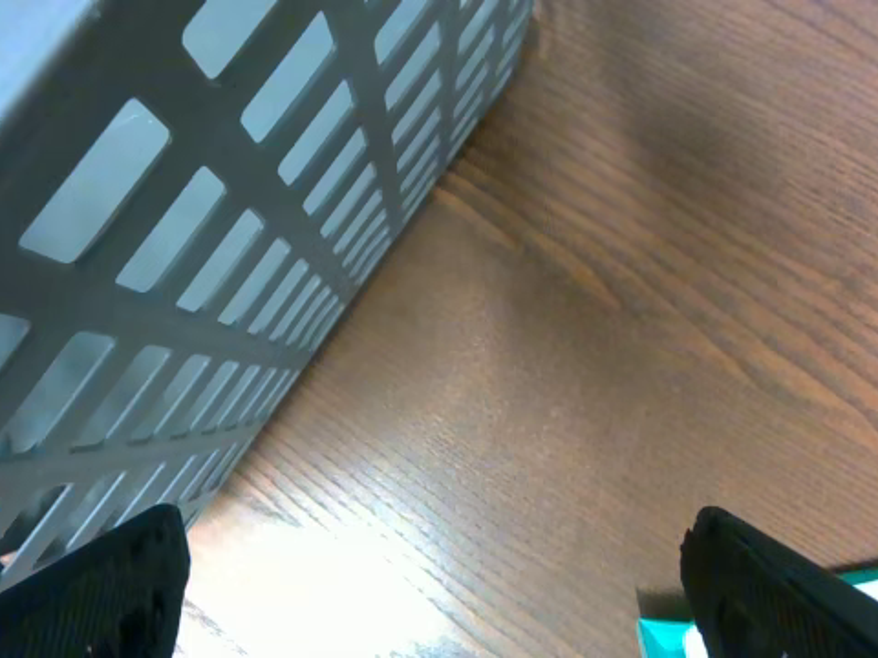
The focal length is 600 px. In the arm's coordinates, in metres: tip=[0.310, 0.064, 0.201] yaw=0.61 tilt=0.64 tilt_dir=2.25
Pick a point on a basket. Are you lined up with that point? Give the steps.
Basket: at (116, 238)
Going straight down, the gripper lands at: (447, 474)
Gap right in the picture: about -0.053 m
Gap up in the picture: about 0.049 m
Picture right, in the arm's axes = (cos(yaw), sin(yaw)) = (cos(0.61), sin(0.61)) = (0.820, 0.573)
Picture up, in the arm's axes = (-sin(yaw), cos(yaw)) = (-0.573, 0.820)
Move = gap right * picture right + gap up * picture up = -0.053 * (0.820, 0.573) + 0.049 * (-0.573, 0.820) = (-0.072, 0.010) m
New position = tip + move = (0.310, 0.064) + (-0.072, 0.010) = (0.238, 0.074) m
Length of the move = sqrt((-0.072)^2 + 0.010^2) = 0.073 m
Lined up (within 0.02 m)? 0.073 >= 0.02, so no
